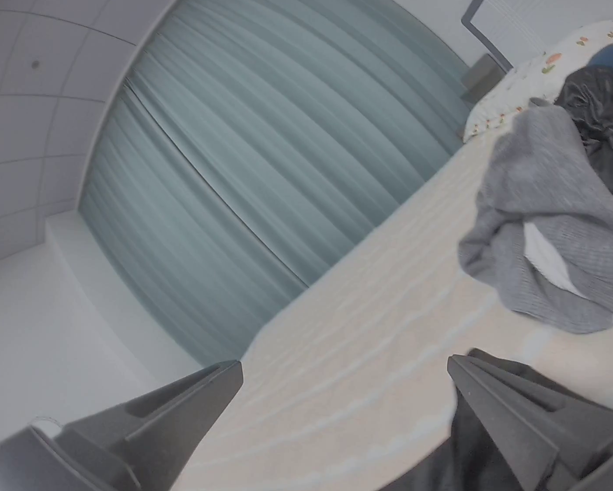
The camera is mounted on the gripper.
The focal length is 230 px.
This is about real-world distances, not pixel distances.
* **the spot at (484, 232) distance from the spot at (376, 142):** 44.5 inches
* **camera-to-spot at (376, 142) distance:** 45.8 inches
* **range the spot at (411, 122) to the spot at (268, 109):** 33.5 inches
